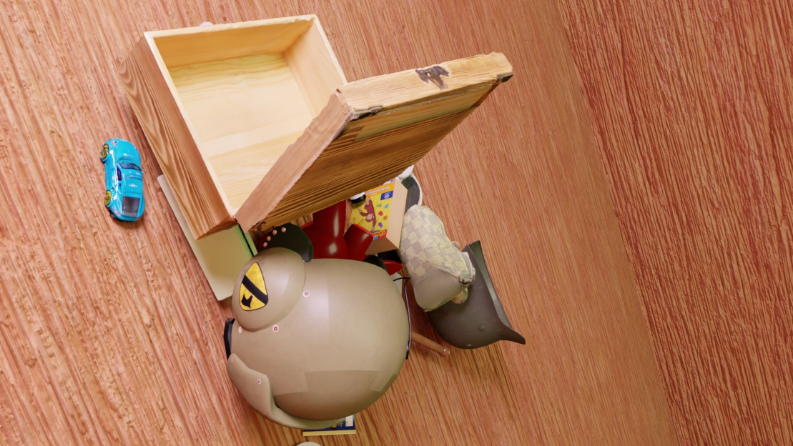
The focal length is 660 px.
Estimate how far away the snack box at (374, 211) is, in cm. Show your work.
Edge pixels: (385, 182), (384, 252)
Physical span ~ 12.5 cm
Apparent span = sqrt((385 - 384)**2 + (252 - 182)**2) = 70 px
Distance = focal length * physical span / apparent span = 660 * 12.5 / 70 = 117.9 cm
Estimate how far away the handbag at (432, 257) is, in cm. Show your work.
Edge pixels: (420, 204), (455, 303)
Physical span ~ 18.7 cm
Apparent span = sqrt((455 - 420)**2 + (303 - 204)**2) = 105 px
Distance = focal length * physical span / apparent span = 660 * 18.7 / 105 = 117.5 cm
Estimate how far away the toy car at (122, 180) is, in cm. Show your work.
Edge pixels: (119, 138), (126, 221)
Physical span ~ 10.3 cm
Apparent span = sqrt((126 - 119)**2 + (221 - 138)**2) = 83 px
Distance = focal length * physical span / apparent span = 660 * 10.3 / 83 = 81.9 cm
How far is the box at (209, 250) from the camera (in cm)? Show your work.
Edge pixels: (162, 175), (224, 299)
Physical span ~ 19.3 cm
Apparent span = sqrt((224 - 162)**2 + (299 - 175)**2) = 139 px
Distance = focal length * physical span / apparent span = 660 * 19.3 / 139 = 91.6 cm
